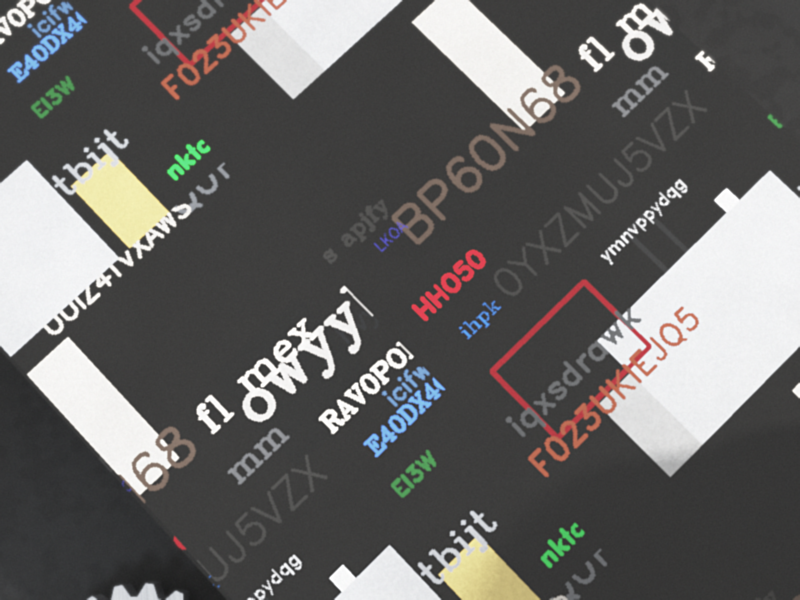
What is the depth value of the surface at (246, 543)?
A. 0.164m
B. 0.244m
B.
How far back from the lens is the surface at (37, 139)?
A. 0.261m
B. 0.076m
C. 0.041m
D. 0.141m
A.
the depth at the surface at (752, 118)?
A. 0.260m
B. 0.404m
A.
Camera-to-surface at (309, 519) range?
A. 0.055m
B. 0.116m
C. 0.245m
C.
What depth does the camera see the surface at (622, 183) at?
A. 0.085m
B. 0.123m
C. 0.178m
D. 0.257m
D.
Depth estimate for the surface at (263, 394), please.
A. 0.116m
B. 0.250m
B.
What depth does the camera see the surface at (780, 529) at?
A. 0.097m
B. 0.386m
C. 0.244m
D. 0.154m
C.
